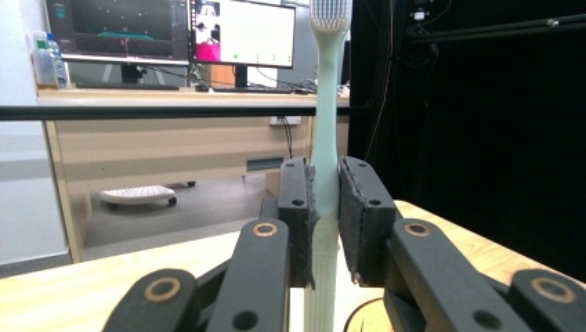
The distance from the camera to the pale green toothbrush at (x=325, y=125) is 108 millimetres.
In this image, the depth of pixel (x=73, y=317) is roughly 282 millimetres.
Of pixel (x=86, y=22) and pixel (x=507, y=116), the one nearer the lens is pixel (x=507, y=116).
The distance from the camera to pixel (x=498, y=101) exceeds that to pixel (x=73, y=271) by 776 millimetres.
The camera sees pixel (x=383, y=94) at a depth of 1404 millimetres.
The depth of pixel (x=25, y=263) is 1192 millimetres.
